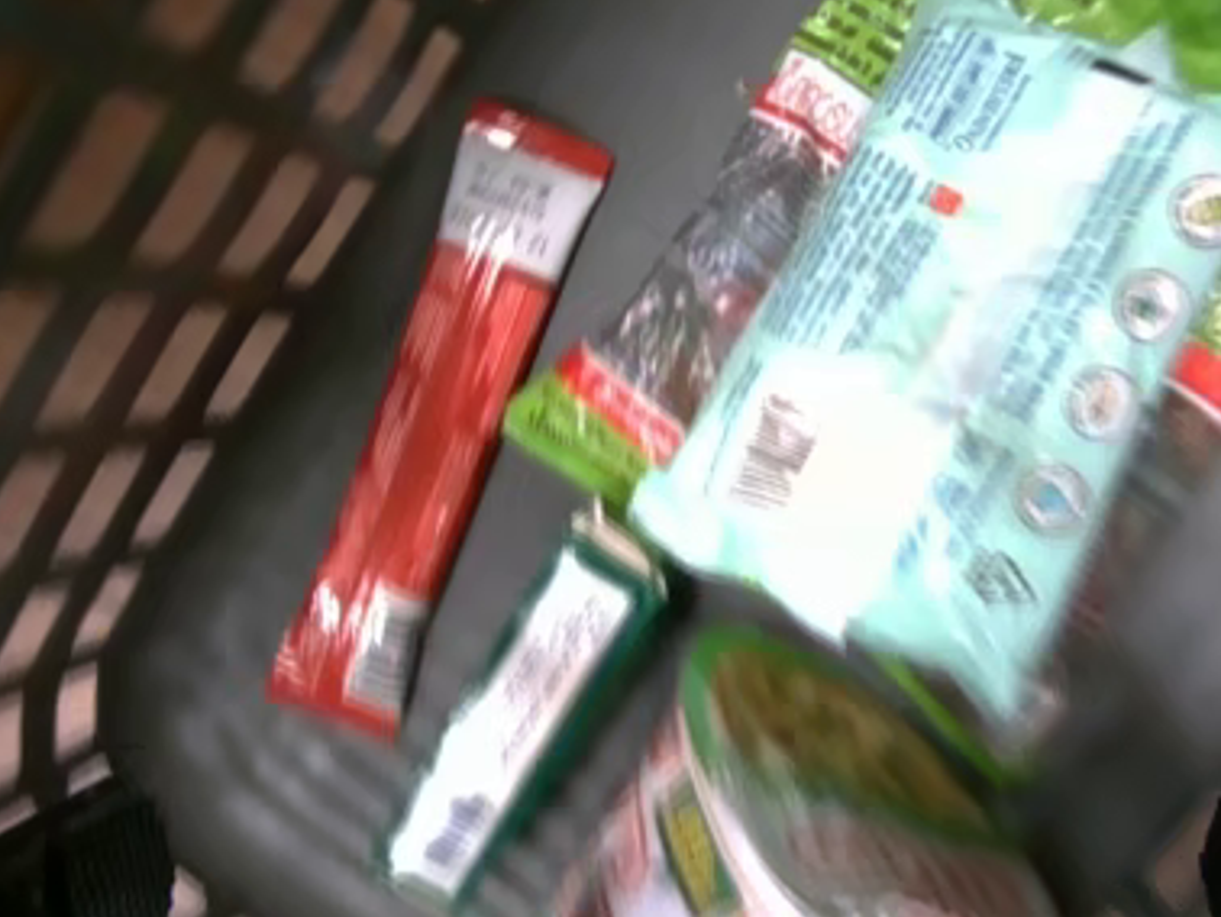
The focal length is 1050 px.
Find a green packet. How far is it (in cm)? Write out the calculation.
Position in the image: (573, 637)
Endpoints: (479, 684), (581, 748)
Apparent span = sqrt((581 - 479)**2 + (748 - 684)**2) = 120 px
Physical span ~ 2.7 cm
Depth = focal length * physical span / apparent span = 1050 * 2.7 / 120 = 23.6 cm
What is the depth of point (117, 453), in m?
0.212
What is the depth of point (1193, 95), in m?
0.186
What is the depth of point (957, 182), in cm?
19.4
